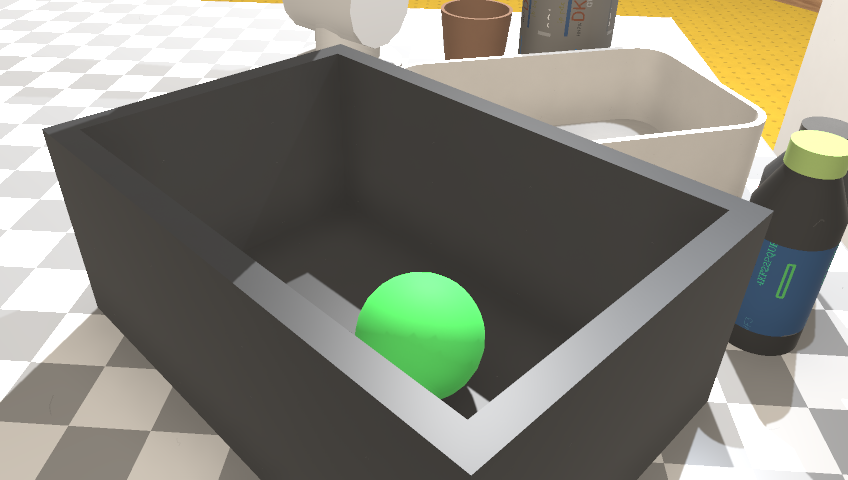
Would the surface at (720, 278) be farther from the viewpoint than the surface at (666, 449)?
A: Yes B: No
B
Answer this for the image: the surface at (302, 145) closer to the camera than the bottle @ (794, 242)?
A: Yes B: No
B
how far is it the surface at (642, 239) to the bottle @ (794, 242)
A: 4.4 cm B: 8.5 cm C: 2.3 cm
B
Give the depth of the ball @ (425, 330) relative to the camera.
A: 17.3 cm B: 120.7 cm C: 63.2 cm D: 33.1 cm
D
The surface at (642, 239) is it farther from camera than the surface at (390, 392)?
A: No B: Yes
B
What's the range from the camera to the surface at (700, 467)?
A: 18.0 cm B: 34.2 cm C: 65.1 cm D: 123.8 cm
B
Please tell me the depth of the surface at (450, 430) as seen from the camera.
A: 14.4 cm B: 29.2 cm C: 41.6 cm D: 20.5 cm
D
